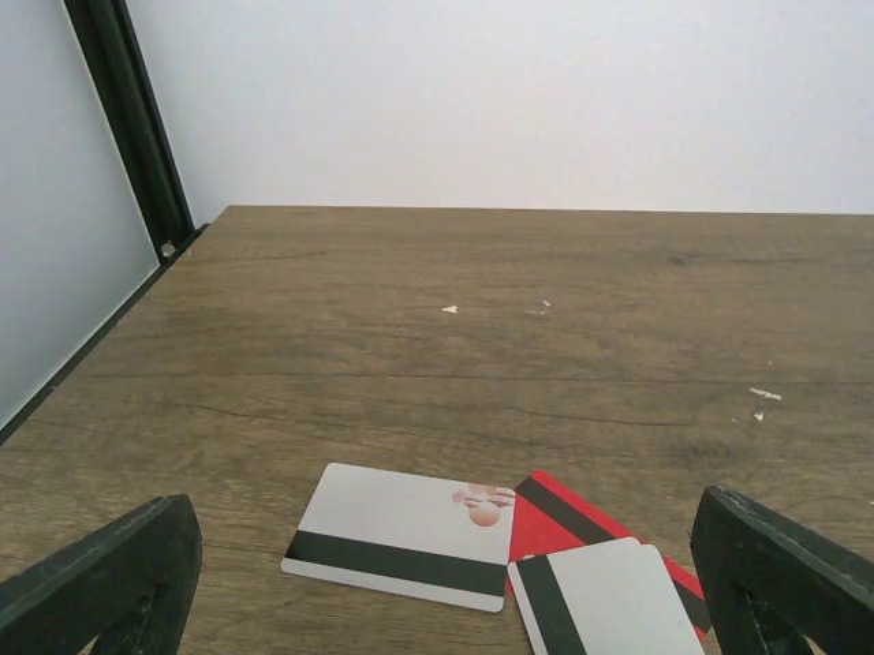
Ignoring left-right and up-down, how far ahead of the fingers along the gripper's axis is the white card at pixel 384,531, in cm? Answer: 9.1 cm
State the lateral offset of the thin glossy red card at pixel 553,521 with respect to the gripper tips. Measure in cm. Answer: 4.5 cm to the right
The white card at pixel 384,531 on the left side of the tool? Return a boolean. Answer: true
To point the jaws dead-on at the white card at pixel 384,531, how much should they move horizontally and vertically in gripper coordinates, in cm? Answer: 2.4 cm to the left and 9.3 cm down
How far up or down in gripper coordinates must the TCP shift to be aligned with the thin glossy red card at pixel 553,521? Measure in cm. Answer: 9.1 cm down
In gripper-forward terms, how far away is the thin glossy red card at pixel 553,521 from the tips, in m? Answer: 0.094 m
